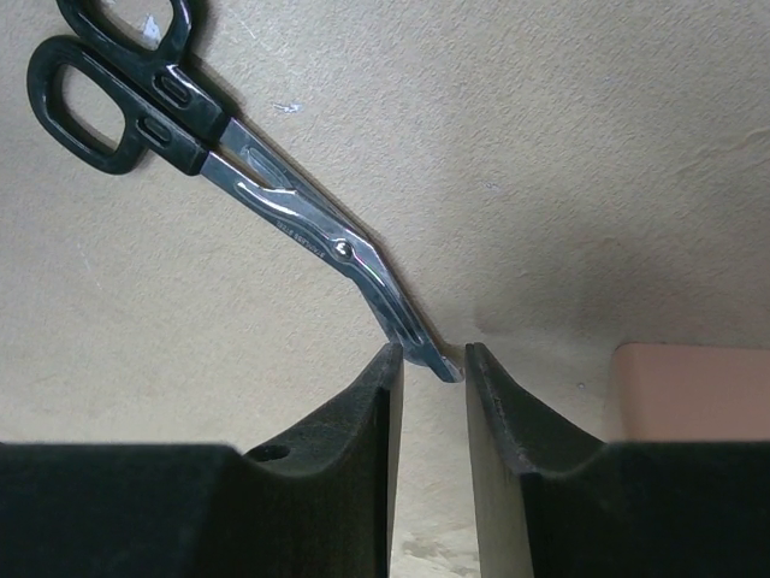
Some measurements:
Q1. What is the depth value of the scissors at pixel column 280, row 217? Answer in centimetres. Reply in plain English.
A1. Approximately 14.5 centimetres.

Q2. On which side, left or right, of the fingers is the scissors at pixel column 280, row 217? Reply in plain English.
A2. Easy: left.

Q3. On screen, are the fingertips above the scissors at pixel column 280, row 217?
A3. No.

